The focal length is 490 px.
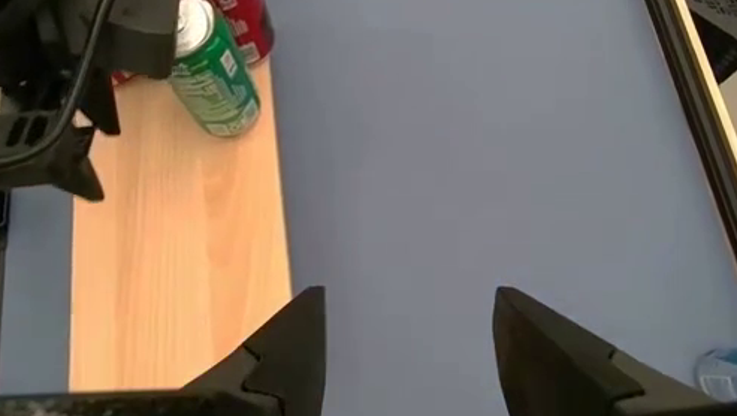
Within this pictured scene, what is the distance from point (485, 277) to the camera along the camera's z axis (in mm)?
471

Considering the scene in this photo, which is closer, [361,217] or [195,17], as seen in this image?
[195,17]

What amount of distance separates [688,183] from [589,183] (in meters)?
0.102

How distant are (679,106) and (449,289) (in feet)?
1.056

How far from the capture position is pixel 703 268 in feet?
1.534

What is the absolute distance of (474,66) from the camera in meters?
0.541

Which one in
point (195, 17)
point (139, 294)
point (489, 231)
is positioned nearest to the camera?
point (195, 17)

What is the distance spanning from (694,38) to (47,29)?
60.3cm

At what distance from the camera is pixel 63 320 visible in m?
0.466

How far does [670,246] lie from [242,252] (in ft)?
1.358

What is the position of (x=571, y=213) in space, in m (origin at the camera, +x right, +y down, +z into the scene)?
(0.205, 0.005, 0.488)

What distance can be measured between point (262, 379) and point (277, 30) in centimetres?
55.2

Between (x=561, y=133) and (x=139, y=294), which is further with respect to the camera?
(x=561, y=133)

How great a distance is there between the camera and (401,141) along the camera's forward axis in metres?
0.515

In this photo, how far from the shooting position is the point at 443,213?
19.34 inches

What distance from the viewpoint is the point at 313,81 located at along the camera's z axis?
0.538 m

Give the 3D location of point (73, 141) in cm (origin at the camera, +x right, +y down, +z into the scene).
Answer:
(-15.2, -3.4, 25.1)

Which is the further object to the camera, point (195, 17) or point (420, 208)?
point (420, 208)

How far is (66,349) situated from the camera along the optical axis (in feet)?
1.503

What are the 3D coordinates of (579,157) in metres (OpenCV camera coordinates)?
(0.219, -0.052, 0.506)

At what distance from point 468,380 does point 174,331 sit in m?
0.268

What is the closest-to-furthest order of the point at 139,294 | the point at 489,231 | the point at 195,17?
1. the point at 195,17
2. the point at 139,294
3. the point at 489,231

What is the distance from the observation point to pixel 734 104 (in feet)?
4.860
